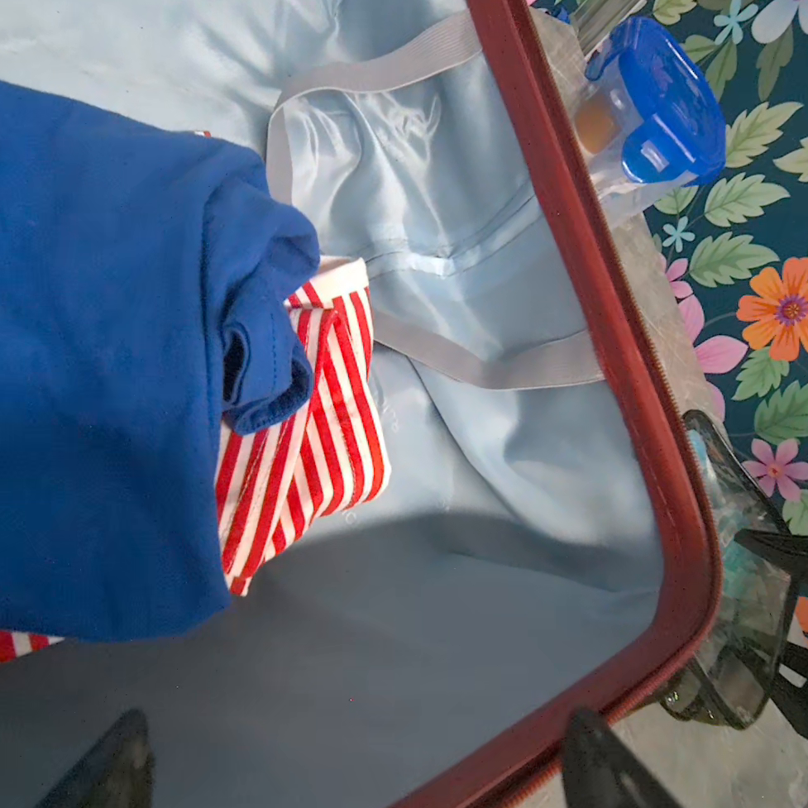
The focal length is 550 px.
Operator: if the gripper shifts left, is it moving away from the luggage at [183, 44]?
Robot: No
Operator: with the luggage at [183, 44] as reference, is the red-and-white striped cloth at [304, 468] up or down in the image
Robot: Down
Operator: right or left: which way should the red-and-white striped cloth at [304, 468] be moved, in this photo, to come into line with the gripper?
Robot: Right
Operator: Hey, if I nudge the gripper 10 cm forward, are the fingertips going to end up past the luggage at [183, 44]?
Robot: No
